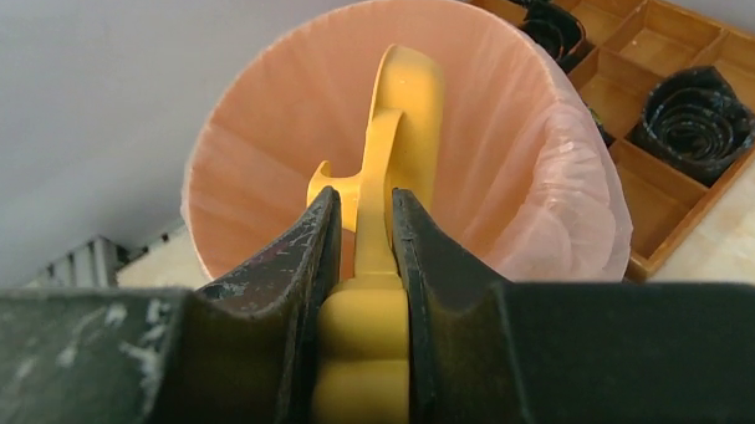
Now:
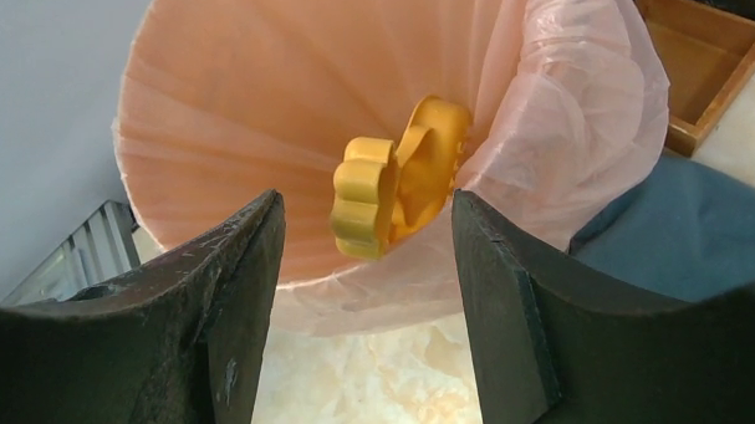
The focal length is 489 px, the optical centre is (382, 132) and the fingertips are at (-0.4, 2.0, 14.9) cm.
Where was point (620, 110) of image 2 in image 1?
[596, 244]
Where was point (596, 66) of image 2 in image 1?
[585, 210]
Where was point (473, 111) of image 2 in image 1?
[469, 218]
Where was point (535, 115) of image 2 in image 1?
[538, 238]
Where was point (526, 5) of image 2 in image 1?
[539, 154]
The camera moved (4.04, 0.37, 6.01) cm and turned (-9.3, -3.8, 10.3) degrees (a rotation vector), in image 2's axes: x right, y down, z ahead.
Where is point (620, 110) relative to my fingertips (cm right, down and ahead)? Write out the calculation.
Same point in image 1: (596, 244)
Lens distortion: small, but the shift is too small to rely on once the turn is undone
Estimated depth ≈ 18.0 cm
Right of the camera = (x - centre x) × depth / focal length = (620 - 382) × 18.0 / 489 = 8.8 cm
Down from the camera = (y - centre y) × depth / focal length = (110 - 132) × 18.0 / 489 = -0.8 cm
Offset = (right, down, depth) - fingertips = (8.8, -0.8, 18.0) - (-0.4, 2.0, 14.9) = (9.2, -2.8, 3.1) cm
Would the fingertips close on that exact spot? no
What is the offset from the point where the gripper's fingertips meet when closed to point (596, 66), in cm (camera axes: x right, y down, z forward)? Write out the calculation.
Same point in image 1: (585, 210)
Lens distortion: small
Corrected for the turn = (585, 210) rotated by (9.3, 3.8, -10.3) degrees = (626, 90)
Shift in x = 626 - 596 = 30 px
Pixels from centre = 626 - 382 = 244 px
Depth = (focal length × move right - pixels from centre × move ahead) / shift = (489 × 4.04 - 244 × 6.01) / 30 = (1975.56 - 1466.44) / 30 = 509.12 / 30 = 17.0 cm
Right of the camera = (x - centre x) × depth / focal length = (596 - 382) × 17.0 / 489 = 7.4 cm
Down from the camera = (y - centre y) × depth / focal length = (66 - 132) × 17.0 / 489 = -2.3 cm
Offset = (right, down, depth) - fingertips = (7.4, -2.3, 17.0) - (-0.4, 2.0, 14.9) = (7.8, -4.3, 2.1) cm
Would the fingertips close on that exact spot? no
